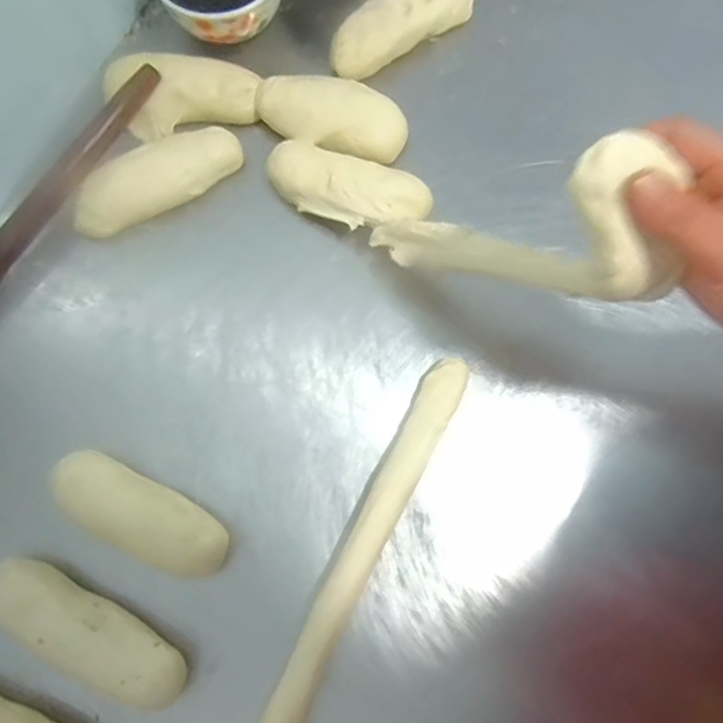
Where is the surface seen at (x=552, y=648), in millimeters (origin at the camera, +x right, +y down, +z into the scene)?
(132, 199, 425)

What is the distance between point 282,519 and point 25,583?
0.17 m

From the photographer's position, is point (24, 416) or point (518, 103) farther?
point (518, 103)

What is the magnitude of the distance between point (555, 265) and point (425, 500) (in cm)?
19.3

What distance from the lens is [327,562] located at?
43.4 centimetres

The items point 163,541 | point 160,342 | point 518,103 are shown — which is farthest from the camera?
point 518,103

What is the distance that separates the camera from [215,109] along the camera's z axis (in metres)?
0.52

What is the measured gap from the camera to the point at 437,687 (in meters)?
0.42

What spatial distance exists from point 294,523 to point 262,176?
0.28 meters

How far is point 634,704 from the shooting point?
41.5 cm

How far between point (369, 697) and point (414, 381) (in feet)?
0.72

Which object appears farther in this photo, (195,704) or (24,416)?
(24,416)

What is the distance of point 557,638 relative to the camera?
1.402 ft

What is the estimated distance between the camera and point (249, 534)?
445mm

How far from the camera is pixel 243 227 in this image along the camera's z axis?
500 mm

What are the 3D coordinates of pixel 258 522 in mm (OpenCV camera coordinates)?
(-75, 117, 446)

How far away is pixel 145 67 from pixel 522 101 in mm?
323

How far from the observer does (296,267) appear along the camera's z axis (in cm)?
49.1

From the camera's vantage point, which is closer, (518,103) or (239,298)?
(239,298)

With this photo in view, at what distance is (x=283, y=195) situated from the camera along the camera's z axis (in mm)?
496

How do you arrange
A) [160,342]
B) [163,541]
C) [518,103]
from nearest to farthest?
[163,541] → [160,342] → [518,103]

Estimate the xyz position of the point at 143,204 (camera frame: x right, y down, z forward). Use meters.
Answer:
(-0.174, -0.125, 0.489)

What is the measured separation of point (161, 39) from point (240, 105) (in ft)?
0.39
